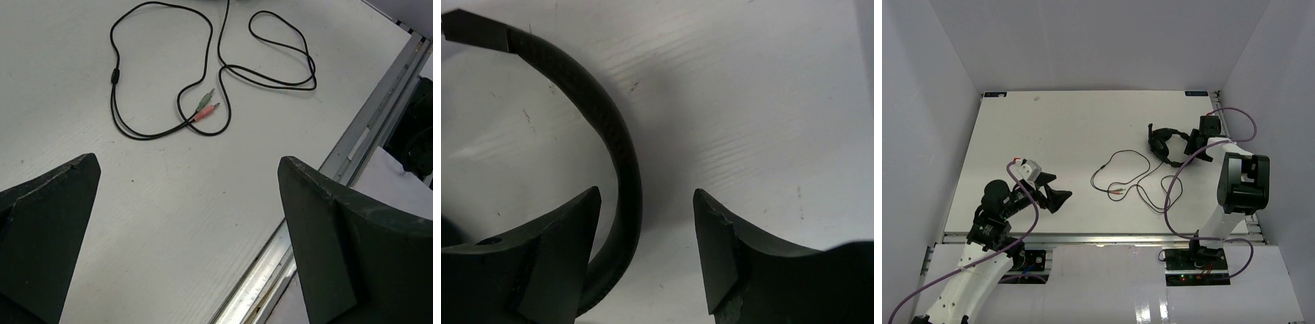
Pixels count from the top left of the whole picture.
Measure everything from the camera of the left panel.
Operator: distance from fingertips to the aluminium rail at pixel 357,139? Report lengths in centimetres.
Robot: 39.5 cm
